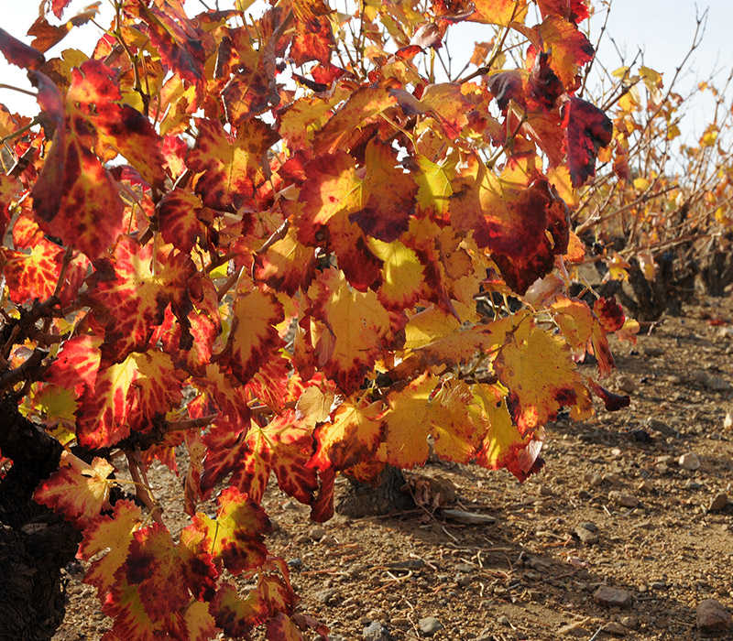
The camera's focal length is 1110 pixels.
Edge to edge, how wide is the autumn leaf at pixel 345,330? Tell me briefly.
I'd estimate 0.108 metres.
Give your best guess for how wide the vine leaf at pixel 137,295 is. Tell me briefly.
roughly 0.110 metres
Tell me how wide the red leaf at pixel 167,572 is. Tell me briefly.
Maybe 0.096 metres.
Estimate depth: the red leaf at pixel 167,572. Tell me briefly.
It's 1.102 metres away.
